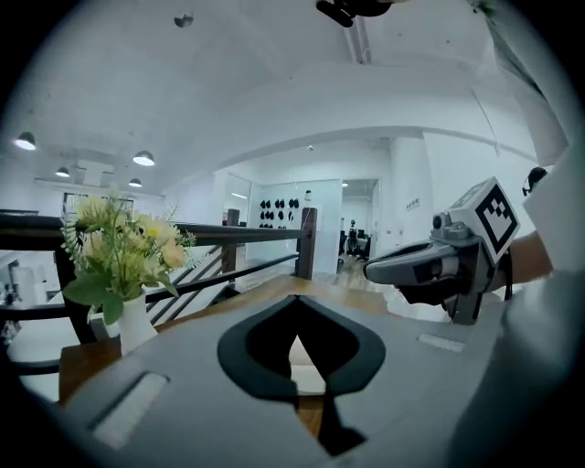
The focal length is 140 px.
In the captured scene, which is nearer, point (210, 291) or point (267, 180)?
point (210, 291)

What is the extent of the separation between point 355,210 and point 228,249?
4.926 metres

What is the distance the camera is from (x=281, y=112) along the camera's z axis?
5.163 feet

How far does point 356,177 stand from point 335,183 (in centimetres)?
51.5

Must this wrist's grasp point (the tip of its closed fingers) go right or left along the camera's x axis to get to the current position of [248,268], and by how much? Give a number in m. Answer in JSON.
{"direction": "left", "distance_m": 0.260}

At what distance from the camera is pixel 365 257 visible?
181.66 inches

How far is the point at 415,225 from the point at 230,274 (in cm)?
193.4

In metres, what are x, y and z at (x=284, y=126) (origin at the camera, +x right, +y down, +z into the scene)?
(-0.115, -1.390, 1.560)

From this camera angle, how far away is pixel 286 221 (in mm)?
3845

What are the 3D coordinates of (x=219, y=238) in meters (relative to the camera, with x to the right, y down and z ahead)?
(-0.303, 0.028, 0.526)

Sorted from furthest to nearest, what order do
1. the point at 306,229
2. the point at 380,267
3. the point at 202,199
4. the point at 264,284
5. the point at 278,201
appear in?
the point at 278,201 > the point at 202,199 > the point at 306,229 > the point at 264,284 > the point at 380,267

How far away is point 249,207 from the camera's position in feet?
13.063

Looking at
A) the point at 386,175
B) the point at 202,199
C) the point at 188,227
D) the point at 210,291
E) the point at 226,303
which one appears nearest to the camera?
the point at 188,227

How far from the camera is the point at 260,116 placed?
175.4 cm

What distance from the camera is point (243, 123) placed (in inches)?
75.31

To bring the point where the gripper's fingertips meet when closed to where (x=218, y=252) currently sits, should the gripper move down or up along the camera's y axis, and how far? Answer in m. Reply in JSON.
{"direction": "down", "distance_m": 0.298}

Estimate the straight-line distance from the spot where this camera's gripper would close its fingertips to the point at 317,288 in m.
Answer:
0.643

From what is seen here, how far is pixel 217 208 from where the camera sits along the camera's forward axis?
2.919 metres

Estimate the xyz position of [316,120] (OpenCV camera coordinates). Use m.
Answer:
(0.277, -1.324, 1.359)

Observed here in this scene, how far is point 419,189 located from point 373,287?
6.360 ft

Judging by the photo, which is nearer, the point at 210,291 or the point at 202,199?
the point at 210,291

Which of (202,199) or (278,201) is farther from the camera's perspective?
(278,201)

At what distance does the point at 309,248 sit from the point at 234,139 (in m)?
2.205

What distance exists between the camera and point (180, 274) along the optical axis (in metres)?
1.476

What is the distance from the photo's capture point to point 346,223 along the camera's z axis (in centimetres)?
541.8

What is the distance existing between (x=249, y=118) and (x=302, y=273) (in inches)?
99.22

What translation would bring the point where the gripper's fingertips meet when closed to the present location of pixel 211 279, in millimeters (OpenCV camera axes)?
(-356, 151, 407)
